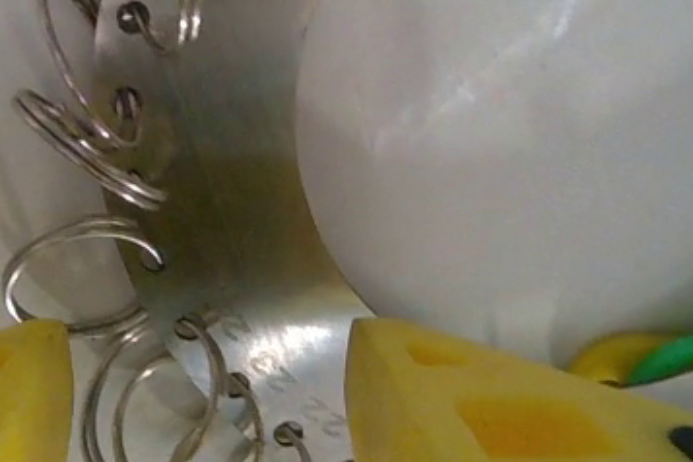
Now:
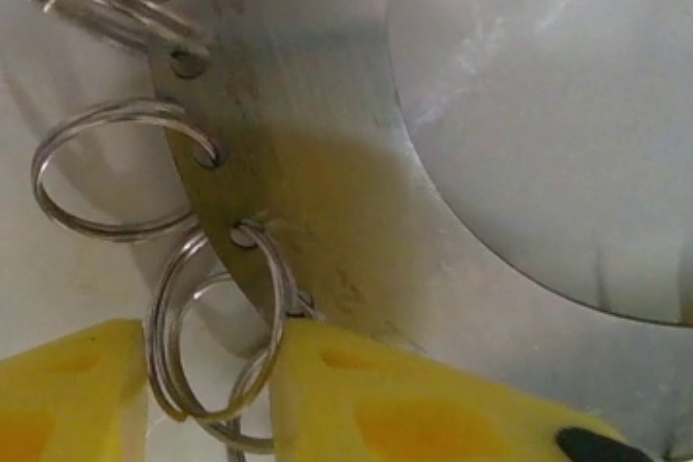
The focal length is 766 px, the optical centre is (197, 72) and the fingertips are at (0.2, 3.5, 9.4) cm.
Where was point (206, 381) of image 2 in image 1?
[148, 453]
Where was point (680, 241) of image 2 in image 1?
[550, 311]
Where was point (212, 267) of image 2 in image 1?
[152, 353]
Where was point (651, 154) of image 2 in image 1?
[517, 238]
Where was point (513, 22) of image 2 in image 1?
[392, 134]
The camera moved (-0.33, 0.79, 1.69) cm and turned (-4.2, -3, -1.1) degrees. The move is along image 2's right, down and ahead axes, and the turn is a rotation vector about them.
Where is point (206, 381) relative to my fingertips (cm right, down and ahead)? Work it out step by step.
Same point in image 1: (148, 453)
Lens distortion: small
Corrected for the turn = (148, 453) rotated by (4.2, 3, 1.1) degrees = (183, 384)
Disparity in x = 183 - 206 = -23 px
Pixels from centre = 183 - 197 = -14 px
Depth = (focal length · move right - pixels from centre · move ahead) / disparity = (766 · (-0.33) - (-14) · 1.69) / (-23) = (-252.78 - (-23.66)) / (-23) = -229.12 / (-23) = 10.0 cm
Right of the camera = (x - centre x) · depth / focal length = (206 - 197) · 10.0 / 766 = 0.1 cm
Down from the camera = (y - centre y) · depth / focal length = (381 - 72) · 10.0 / 766 = 4.0 cm
From the fingertips = (right, down, depth) - fingertips = (0.1, 4.0, 10.0) - (0.2, 3.5, 9.4) = (-0.1, 0.5, 0.6) cm
Would closing now pinch that exact spot? yes
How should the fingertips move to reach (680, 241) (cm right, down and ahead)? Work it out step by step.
Same point in image 1: (550, 311)
Lens distortion: small
Corrected for the turn = (550, 311) rotated by (4.2, 3, 1.1) degrees = (588, 263)
Disparity in x = 588 - 680 = -92 px
Pixels from centre = 588 - 197 = 391 px
Depth = (focal length · move right - pixels from centre · move ahead) / disparity = (766 · (-0.33) - 391 · 1.69) / (-92) = (-252.78 - 660.79) / (-92) = -913.57 / (-92) = 9.9 cm
Right of the camera = (x - centre x) · depth / focal length = (680 - 197) · 9.9 / 766 = 6.2 cm
Down from the camera = (y - centre y) · depth / focal length = (241 - 72) · 9.9 / 766 = 2.2 cm
From the fingertips = (right, down, depth) - fingertips = (6.2, 2.2, 9.9) - (0.2, 3.5, 9.4) = (6.0, -1.3, 0.5) cm
Would closing now pinch that exact spot? no
